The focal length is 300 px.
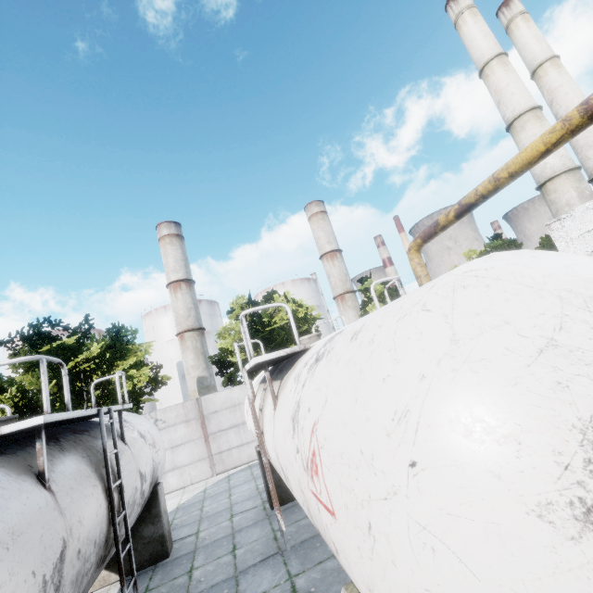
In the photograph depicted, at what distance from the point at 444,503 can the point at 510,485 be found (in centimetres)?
29

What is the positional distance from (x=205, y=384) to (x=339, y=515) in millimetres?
60220

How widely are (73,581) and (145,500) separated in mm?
4282

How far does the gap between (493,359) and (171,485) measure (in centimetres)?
1632

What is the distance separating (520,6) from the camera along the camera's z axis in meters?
30.0

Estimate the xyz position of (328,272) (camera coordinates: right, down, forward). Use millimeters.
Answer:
(7749, -5728, 71875)

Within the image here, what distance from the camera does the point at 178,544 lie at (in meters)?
8.41

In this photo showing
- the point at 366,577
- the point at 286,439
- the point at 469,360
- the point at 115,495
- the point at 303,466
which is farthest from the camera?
the point at 115,495

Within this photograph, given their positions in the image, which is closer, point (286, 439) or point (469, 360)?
point (469, 360)

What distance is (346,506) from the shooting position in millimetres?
1914

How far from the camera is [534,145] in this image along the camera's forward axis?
1741 millimetres

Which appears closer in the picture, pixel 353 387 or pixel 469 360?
pixel 469 360

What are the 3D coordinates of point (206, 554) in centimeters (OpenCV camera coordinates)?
(-226, 647, 743)

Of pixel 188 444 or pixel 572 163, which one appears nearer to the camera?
pixel 188 444

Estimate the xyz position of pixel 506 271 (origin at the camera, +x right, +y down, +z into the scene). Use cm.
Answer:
(133, -16, 188)

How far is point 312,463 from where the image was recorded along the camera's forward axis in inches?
104

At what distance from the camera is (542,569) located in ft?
3.68

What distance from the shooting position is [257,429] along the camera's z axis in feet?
19.3

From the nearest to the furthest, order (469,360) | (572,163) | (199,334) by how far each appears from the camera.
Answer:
(469,360) → (572,163) → (199,334)

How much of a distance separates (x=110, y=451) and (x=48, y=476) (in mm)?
1528

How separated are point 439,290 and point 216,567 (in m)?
8.30

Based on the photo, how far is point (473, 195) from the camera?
2160mm

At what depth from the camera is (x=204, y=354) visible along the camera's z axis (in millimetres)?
59500
